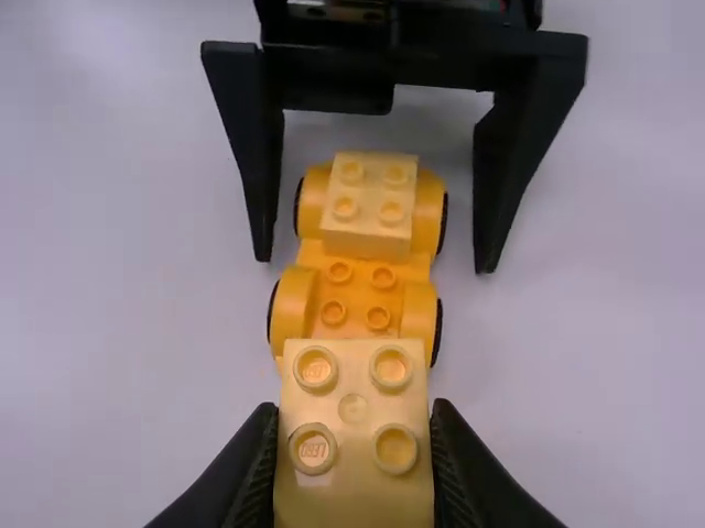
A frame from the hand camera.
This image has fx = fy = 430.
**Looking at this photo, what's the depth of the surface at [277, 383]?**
0.164 m

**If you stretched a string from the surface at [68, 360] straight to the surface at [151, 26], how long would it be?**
0.205 m

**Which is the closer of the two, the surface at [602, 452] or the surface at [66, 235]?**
the surface at [602, 452]

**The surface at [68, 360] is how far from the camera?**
0.169 m

